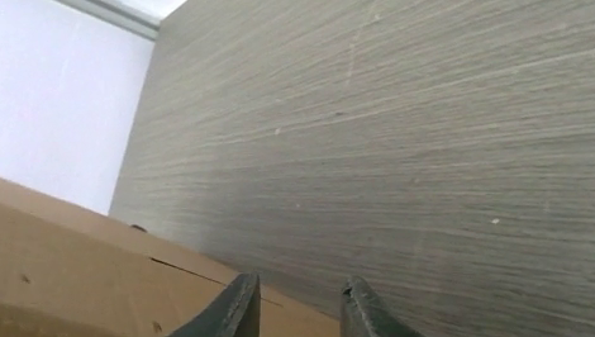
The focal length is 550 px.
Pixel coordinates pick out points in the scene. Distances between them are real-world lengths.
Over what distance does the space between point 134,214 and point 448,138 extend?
0.503 m

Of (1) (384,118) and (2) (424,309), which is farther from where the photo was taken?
(1) (384,118)

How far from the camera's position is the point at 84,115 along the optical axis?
862mm

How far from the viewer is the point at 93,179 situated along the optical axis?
2.842ft

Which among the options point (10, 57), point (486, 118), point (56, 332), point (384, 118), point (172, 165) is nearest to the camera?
point (56, 332)

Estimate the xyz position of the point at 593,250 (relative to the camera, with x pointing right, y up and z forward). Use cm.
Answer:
(9.9, -2.7, 17.9)

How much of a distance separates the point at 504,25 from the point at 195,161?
35.0cm

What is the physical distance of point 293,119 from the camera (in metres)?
0.390

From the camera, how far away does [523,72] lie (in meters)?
0.229

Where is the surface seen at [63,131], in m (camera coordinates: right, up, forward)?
(-0.355, 0.056, 0.847)

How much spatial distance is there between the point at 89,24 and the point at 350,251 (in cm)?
72.7

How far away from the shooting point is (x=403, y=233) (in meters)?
0.260

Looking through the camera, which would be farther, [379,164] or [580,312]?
[379,164]

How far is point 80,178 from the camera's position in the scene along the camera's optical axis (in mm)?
856

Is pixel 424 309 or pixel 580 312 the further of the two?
pixel 424 309

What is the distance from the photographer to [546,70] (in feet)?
0.718

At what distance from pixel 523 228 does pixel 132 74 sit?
2.626 feet

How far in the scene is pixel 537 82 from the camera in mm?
220

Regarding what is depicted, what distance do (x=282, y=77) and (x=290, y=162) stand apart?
0.082 m

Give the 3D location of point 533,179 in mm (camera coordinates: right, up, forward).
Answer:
(90, -4, 208)

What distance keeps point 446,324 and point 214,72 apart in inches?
16.01

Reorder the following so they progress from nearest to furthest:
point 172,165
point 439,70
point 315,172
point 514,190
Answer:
1. point 514,190
2. point 439,70
3. point 315,172
4. point 172,165

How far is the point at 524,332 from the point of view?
0.190 m
